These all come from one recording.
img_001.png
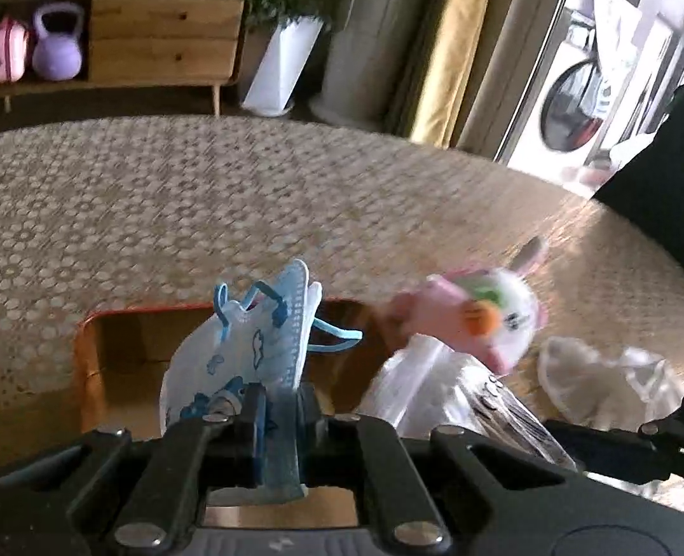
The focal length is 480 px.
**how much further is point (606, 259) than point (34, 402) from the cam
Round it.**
37 cm

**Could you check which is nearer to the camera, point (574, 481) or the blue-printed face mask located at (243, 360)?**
Point (574, 481)

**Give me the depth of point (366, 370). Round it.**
31 cm

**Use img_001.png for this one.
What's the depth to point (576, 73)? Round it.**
174 cm

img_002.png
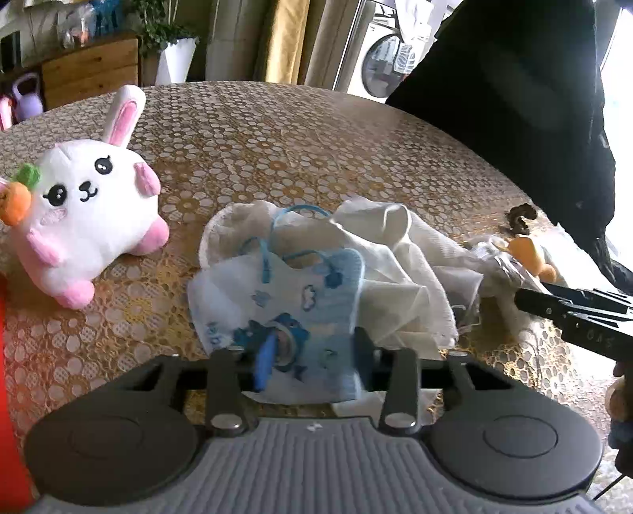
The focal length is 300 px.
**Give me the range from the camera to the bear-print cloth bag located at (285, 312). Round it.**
16 cm

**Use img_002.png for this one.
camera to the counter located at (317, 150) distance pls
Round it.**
34 cm

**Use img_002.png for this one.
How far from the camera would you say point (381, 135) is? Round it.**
42 cm

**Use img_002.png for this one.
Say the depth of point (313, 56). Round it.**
127 cm

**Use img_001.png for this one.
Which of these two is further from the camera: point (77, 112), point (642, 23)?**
Point (642, 23)

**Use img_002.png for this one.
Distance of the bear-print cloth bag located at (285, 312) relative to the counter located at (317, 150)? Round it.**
24 cm

